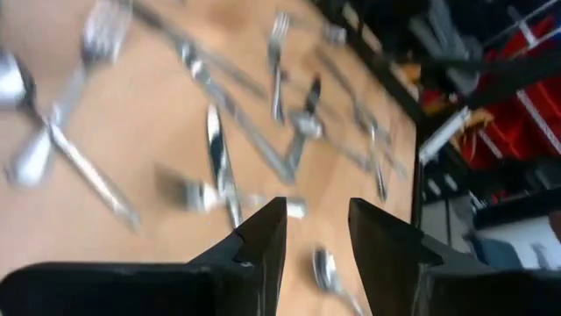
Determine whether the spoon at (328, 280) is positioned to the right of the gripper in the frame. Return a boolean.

True

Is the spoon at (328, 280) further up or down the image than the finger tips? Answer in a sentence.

In the image, the spoon at (328, 280) appears further down.

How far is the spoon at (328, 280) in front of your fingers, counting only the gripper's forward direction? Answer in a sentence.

The remaining forward travel before the fingers are even with the spoon at (328, 280) is 149 mm.

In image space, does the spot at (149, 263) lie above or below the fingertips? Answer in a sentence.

In the camera image, the spot at (149, 263) is below the fingertips.

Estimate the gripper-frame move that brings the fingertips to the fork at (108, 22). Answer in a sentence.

Getting the fingertips onto the fork at (108, 22) requires moving 187 mm to the left, 90 mm up and 216 mm forward.

